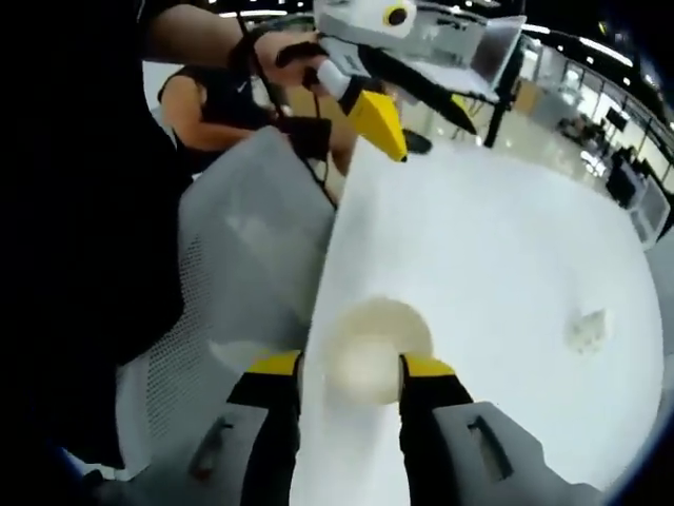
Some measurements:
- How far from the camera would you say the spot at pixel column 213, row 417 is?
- 145 mm
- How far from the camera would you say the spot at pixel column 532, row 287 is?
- 249 mm
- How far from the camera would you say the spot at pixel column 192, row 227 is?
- 168 mm
